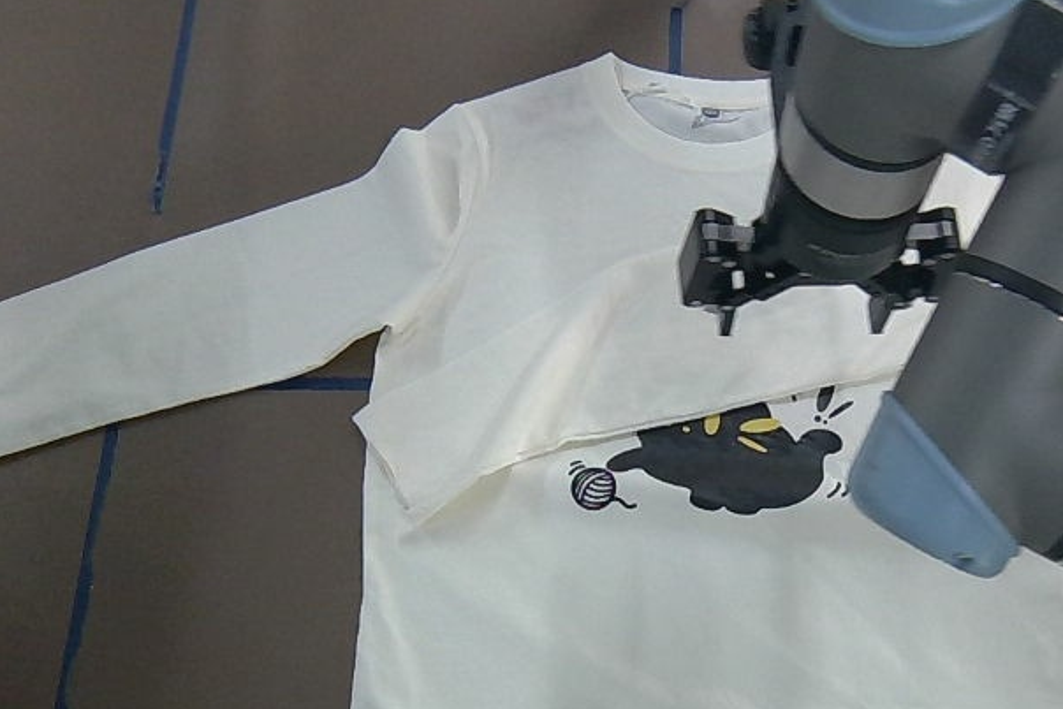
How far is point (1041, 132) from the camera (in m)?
0.464
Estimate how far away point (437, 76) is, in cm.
99.1
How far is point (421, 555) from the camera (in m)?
0.847
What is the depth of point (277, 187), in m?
0.955
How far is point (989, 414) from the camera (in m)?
0.465
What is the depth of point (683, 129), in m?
0.974
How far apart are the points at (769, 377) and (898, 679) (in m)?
0.239
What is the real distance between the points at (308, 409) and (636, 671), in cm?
31.0
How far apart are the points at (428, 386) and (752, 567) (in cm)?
27.0
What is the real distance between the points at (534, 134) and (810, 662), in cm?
47.7
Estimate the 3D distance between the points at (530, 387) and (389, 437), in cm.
10.7
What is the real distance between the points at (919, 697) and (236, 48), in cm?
73.9
